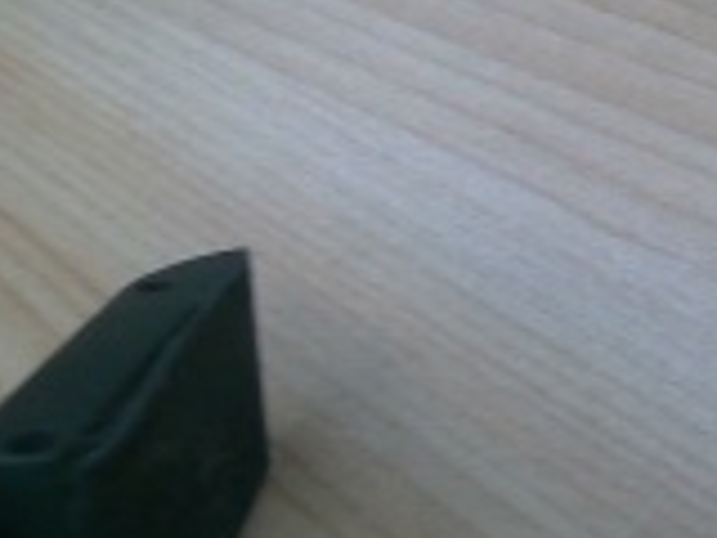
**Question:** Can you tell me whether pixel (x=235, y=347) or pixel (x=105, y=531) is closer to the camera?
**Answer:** pixel (x=105, y=531)

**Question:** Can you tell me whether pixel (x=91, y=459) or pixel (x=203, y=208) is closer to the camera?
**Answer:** pixel (x=91, y=459)

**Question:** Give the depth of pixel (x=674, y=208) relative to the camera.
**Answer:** 4.4 inches

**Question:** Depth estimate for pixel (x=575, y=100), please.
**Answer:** 4.8 inches

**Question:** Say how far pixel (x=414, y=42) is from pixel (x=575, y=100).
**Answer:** 0.9 inches

